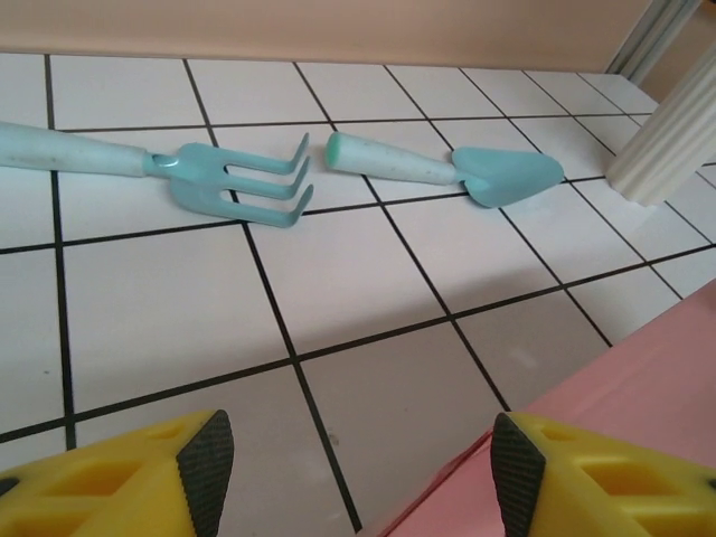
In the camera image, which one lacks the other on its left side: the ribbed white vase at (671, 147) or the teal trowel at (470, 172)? the teal trowel
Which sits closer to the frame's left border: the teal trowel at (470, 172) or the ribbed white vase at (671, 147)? the teal trowel
